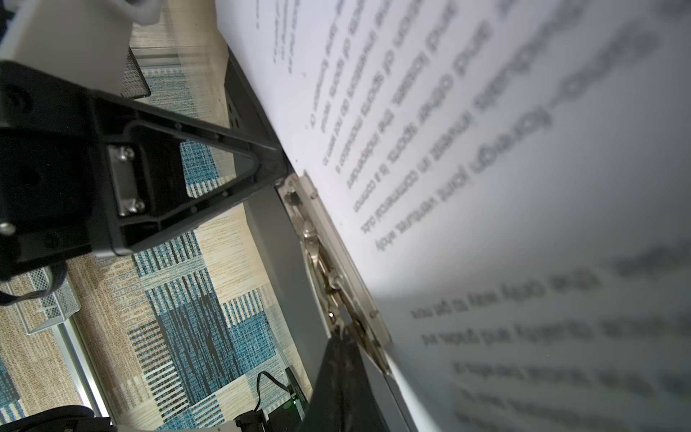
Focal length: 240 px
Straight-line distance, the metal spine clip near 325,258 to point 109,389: 821 mm.
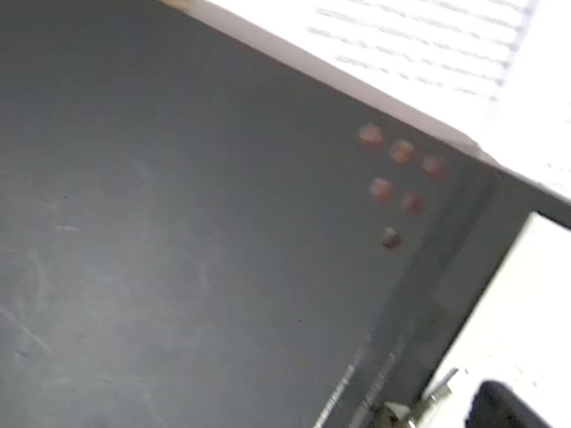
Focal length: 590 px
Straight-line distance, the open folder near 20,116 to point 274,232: 98 mm.
